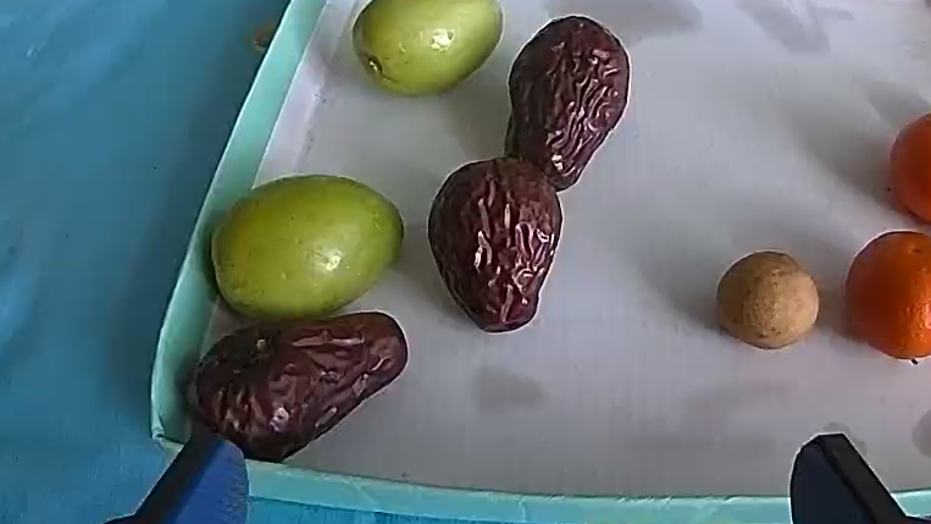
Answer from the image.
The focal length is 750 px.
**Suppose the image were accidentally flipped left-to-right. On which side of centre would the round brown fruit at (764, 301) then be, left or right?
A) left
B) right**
A

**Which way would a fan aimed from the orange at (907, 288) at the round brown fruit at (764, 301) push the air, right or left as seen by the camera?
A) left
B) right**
A

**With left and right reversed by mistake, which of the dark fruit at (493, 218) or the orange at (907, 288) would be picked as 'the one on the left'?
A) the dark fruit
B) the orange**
B

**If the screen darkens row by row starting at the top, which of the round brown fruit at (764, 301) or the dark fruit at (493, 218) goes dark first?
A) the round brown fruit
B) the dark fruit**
B

